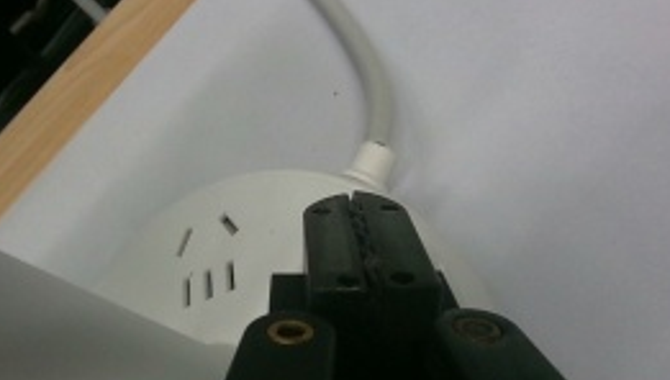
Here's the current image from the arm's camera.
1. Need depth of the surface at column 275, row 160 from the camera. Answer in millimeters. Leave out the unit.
180
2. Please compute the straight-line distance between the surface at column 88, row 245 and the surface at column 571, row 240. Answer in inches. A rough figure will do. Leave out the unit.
6
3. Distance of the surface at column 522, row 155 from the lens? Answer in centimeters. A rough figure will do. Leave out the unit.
15
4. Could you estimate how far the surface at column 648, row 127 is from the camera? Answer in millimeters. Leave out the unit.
135
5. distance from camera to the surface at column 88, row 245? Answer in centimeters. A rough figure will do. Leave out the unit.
20
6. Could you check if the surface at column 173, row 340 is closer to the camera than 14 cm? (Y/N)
Y.
